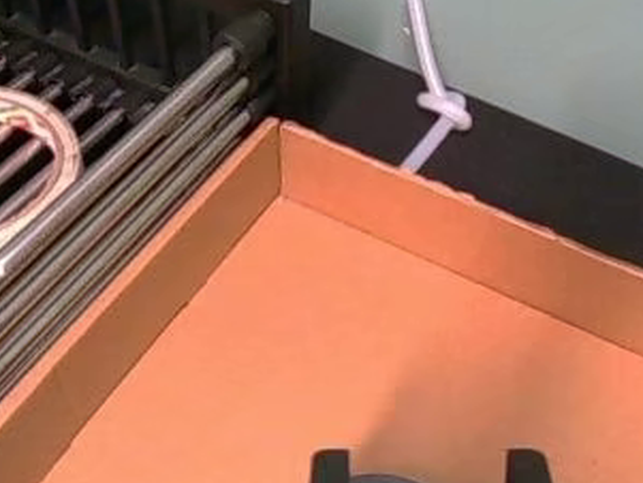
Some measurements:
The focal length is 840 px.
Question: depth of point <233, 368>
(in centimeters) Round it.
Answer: 29 centimetres from the camera.

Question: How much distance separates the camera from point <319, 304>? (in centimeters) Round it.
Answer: 31 centimetres, roughly.

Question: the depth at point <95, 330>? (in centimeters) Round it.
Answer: The depth is 26 centimetres.

